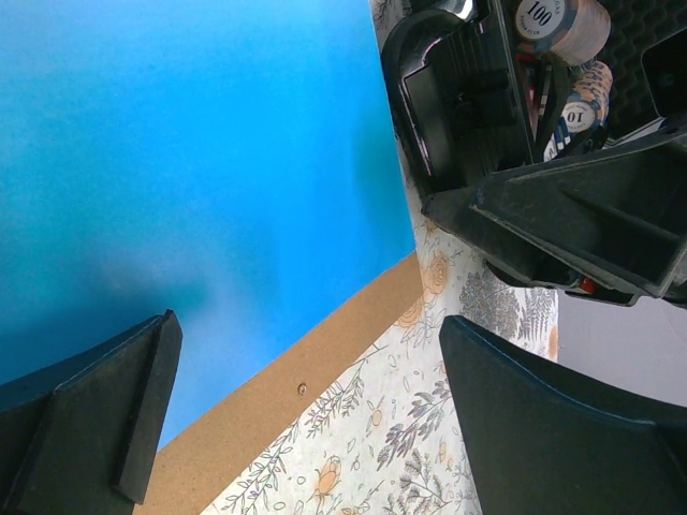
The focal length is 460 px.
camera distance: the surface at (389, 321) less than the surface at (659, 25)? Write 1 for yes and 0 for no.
1
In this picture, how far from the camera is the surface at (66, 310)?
Estimated at 12.6 centimeters.
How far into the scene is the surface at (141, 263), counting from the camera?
About 14.5 centimeters.
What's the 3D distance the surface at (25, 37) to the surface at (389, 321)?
Around 20.3 centimeters.
